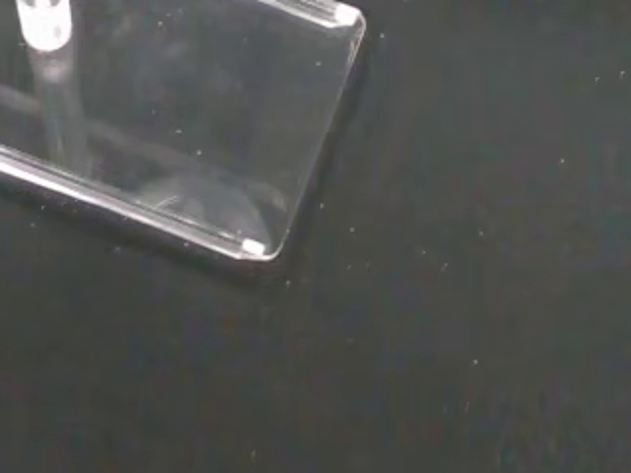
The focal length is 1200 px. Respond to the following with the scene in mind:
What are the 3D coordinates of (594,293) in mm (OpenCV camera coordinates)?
(91, 19, 401)

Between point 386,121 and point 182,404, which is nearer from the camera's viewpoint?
point 182,404

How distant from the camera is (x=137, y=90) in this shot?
399mm

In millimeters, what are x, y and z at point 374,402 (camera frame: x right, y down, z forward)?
(19, 52, 380)

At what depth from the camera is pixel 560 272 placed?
0.40m

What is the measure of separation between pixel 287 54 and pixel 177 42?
0.124 ft

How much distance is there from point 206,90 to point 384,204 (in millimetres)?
71

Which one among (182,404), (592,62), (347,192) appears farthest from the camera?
(592,62)

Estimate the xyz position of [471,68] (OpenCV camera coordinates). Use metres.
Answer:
(0.054, -0.058, 0.420)

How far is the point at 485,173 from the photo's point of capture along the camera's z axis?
409mm

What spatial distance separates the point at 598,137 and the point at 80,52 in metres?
0.18

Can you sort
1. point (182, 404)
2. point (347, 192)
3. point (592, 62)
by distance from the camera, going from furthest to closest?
1. point (592, 62)
2. point (347, 192)
3. point (182, 404)

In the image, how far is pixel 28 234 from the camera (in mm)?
382

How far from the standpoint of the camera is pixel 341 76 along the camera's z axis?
0.41 meters

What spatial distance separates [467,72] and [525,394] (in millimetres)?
112

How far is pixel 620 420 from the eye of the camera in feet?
1.28

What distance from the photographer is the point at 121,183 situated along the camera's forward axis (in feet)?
1.27

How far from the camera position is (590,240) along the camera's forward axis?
16.01 inches

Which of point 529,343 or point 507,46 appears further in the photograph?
point 507,46

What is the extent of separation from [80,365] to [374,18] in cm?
15.7

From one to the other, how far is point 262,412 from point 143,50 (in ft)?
0.42

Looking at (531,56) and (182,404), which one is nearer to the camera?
(182,404)

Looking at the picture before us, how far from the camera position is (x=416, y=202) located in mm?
403
